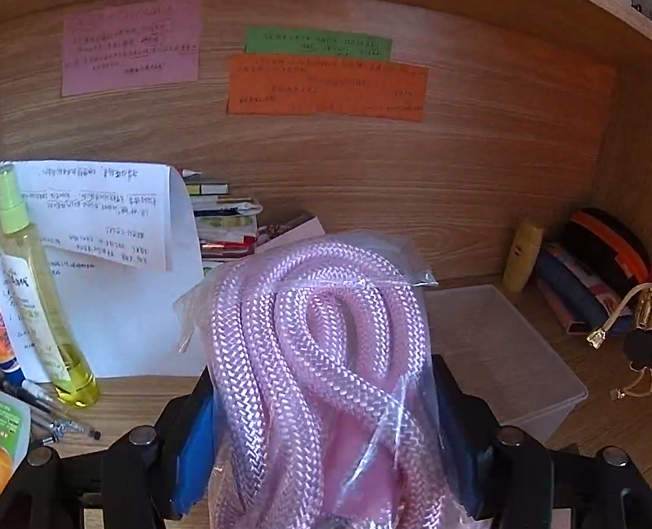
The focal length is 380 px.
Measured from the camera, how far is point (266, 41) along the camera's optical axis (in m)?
0.312

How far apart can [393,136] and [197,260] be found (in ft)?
0.823

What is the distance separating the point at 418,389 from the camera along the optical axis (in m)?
0.101

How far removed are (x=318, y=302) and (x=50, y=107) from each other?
14.66 inches

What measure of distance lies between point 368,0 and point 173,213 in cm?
27.9

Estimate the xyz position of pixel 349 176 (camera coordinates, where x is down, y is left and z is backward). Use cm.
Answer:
(-9.7, -2.5, -40.5)

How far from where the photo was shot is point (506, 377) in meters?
0.323

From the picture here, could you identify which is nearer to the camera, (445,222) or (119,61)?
(119,61)

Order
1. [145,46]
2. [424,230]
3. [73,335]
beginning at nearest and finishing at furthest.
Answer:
[73,335], [145,46], [424,230]

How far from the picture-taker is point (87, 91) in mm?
289

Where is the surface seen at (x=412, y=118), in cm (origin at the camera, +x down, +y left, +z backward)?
(-16.1, -9.4, -38.3)

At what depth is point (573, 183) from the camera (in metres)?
0.469

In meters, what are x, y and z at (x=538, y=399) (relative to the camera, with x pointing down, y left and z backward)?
(0.117, -0.184, -0.273)

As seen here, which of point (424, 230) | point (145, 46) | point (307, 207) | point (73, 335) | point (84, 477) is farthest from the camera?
point (424, 230)

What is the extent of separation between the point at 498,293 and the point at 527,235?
0.152 metres

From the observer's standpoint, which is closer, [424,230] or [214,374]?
[214,374]

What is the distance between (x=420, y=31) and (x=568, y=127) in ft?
0.861

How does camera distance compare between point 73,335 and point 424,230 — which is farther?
point 424,230

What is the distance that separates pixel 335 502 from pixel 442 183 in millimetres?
408

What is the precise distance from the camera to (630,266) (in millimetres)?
361

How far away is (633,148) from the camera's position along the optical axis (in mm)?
378

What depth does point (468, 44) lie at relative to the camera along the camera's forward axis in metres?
0.346

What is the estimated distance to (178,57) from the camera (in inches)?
11.80
